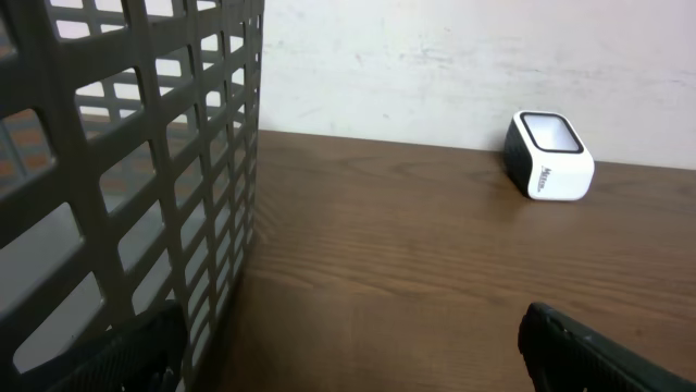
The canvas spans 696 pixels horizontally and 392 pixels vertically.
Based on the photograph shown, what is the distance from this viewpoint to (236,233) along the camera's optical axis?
244mm

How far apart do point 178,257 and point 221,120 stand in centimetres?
7.3

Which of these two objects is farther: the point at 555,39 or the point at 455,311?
the point at 555,39

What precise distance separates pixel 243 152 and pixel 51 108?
155 millimetres

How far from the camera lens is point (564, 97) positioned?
0.552 m

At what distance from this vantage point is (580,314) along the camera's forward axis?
0.314 m

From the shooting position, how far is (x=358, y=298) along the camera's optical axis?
0.309 m

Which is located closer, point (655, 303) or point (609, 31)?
point (655, 303)

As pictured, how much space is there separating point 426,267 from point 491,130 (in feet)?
1.102

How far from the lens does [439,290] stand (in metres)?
0.326

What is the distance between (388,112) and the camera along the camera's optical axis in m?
0.579

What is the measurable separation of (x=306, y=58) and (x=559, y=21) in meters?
0.371

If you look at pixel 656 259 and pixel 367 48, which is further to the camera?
pixel 367 48

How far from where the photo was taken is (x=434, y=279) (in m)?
0.336

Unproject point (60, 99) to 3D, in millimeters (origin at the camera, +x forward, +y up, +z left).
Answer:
(78, 22, 65)

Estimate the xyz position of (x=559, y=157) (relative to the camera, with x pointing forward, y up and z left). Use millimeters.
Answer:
(448, 51, -268)

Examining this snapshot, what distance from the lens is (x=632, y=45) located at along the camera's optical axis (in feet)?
1.677
